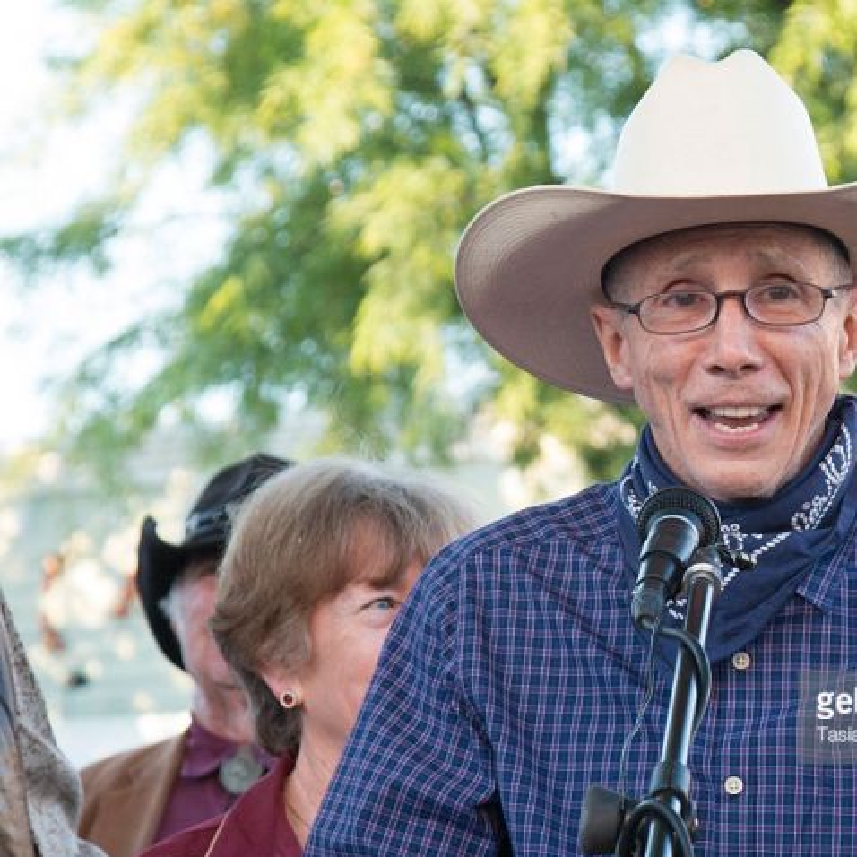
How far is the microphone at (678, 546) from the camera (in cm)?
266.2
